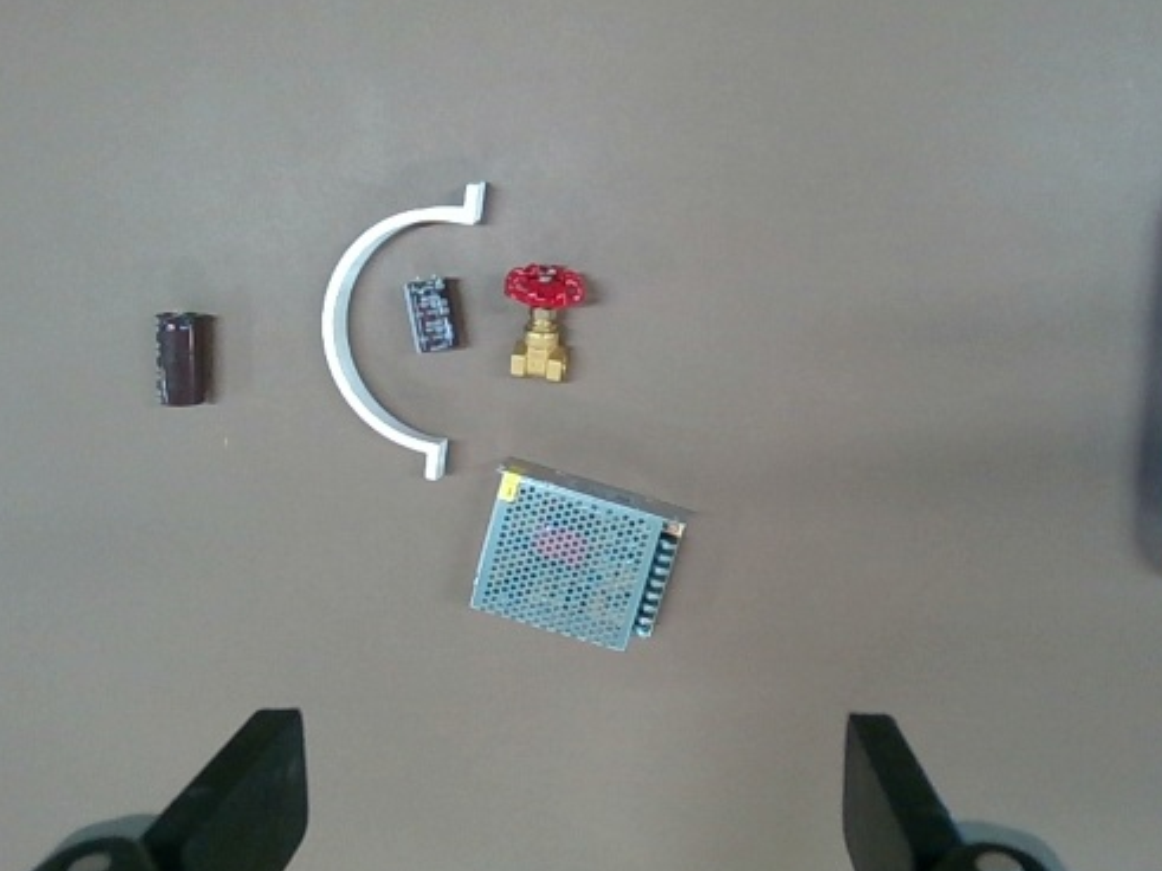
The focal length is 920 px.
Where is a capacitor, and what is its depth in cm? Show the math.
Pixel: (185, 360)
Endpoints: (185, 313), (185, 405)
Size in pixels = 405 - 313 = 92 px
Physical size: about 6.3 cm
Depth = focal length * physical size / size in pixels = 920 * 6.3 / 92 = 63.0 cm
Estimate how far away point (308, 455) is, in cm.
64.7
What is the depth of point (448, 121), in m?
0.599
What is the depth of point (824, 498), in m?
0.627
